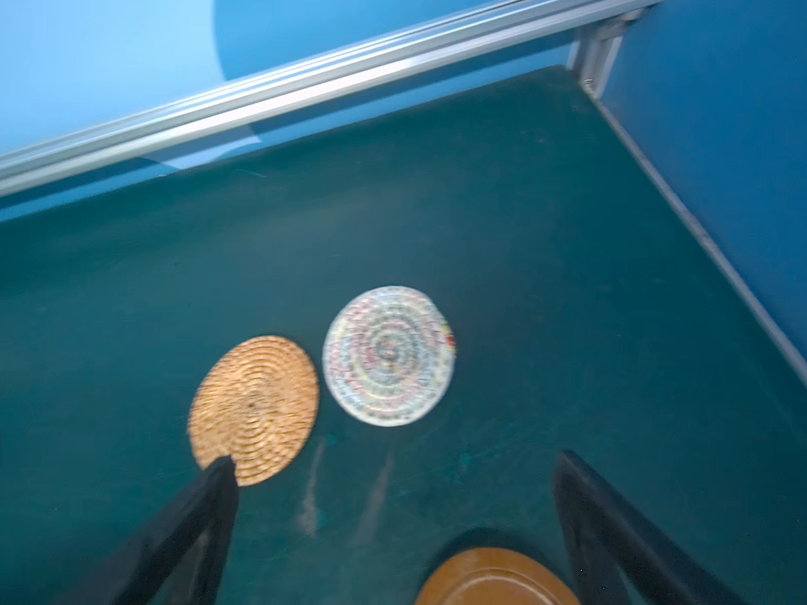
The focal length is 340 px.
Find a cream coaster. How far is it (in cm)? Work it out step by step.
Position in the image: (388, 356)
Opposite edges: (333, 397), (444, 317)
Apparent span = √((444 - 333)² + (397 - 317)²) = 137 px
Real span ≈ 10.6 cm
Distance from the camera = focal length × real span / apparent span = 340 × 10.6 / 137 = 26.3 cm
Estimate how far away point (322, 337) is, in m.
0.297
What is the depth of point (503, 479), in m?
0.225
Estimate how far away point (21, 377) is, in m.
0.333
